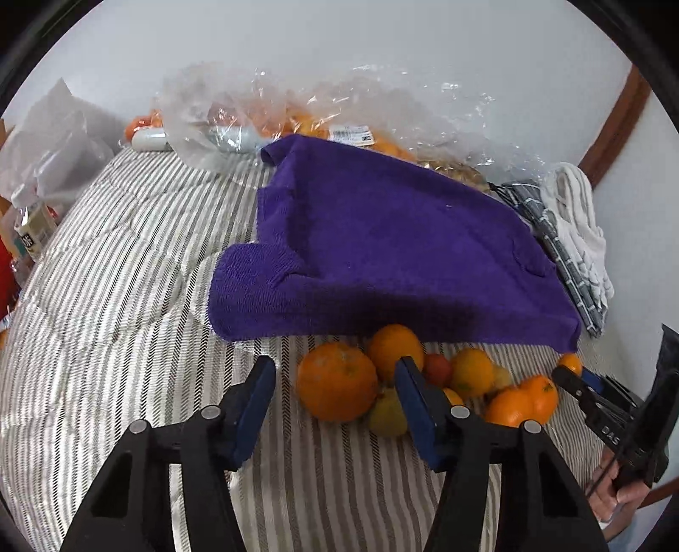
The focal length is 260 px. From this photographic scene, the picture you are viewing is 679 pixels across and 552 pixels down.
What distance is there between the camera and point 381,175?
0.274m

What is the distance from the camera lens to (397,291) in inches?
5.62

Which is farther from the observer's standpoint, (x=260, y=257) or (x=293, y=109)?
(x=293, y=109)

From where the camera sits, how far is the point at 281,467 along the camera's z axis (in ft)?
0.349

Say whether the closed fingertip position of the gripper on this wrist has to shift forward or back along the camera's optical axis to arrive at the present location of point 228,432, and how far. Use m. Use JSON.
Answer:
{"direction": "back", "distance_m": 0.063}

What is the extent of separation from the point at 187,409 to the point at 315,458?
71mm

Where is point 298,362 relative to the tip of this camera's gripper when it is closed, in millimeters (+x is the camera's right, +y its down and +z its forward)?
(-21, 4, 13)

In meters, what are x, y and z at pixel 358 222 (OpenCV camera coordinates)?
(0.020, -0.063, 0.225)

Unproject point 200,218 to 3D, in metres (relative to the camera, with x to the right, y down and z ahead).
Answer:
(-0.110, -0.061, 0.186)

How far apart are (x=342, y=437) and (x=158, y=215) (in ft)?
0.706

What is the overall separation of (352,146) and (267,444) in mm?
284

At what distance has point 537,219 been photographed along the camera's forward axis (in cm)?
33.8

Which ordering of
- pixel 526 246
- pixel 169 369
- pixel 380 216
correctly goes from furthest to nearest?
1. pixel 526 246
2. pixel 380 216
3. pixel 169 369

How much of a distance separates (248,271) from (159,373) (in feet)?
0.250

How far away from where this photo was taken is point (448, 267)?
0.226 metres

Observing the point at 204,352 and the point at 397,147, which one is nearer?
the point at 204,352

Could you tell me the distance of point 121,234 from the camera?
15.6 centimetres

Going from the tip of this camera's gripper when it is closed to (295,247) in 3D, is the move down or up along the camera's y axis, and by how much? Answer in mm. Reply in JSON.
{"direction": "up", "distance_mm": 63}

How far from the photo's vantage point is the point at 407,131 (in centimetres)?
31.8

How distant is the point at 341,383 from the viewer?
114 mm

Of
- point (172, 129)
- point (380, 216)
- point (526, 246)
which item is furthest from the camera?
point (526, 246)

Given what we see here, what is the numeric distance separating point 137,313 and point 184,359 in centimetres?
4.7

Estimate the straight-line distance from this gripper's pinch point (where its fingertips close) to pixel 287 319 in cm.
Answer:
3.4

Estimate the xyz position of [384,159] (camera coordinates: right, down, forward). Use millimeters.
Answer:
(55, -154, 268)

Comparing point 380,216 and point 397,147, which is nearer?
point 380,216

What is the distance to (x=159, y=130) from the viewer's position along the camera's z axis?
214 mm

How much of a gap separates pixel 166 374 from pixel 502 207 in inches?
16.74
